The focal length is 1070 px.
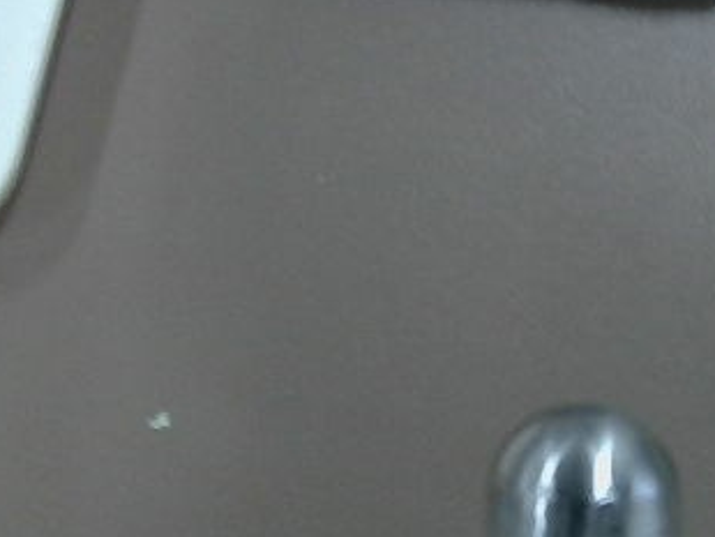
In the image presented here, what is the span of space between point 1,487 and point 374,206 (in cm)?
12.8

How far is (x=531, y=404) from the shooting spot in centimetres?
28.9

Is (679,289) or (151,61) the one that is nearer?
(679,289)

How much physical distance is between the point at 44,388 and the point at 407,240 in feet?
0.35

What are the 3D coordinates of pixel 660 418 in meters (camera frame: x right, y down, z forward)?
(0.082, 0.041, 0.283)

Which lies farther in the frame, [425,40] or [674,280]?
[425,40]

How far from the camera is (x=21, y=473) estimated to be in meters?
0.30

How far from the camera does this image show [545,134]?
0.984 feet

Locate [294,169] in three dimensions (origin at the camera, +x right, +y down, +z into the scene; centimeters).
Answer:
(-1.8, -2.8, 30.9)

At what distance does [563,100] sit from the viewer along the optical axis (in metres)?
0.30

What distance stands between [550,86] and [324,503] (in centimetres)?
13.3

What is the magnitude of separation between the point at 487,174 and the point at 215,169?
0.254 ft

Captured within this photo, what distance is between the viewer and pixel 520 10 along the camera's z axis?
1.006 ft

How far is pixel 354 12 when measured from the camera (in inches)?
12.34

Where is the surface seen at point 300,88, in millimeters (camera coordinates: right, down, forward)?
(-16, -52, 312)

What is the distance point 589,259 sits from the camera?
29.3cm

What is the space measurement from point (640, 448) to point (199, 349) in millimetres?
162

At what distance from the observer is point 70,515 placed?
30.2 cm

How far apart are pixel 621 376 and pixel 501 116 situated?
0.08 m

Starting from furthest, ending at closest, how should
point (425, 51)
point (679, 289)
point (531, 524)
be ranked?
point (425, 51), point (679, 289), point (531, 524)

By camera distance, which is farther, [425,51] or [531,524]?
[425,51]

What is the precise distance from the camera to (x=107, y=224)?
313 millimetres

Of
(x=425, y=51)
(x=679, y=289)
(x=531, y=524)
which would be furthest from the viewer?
(x=425, y=51)
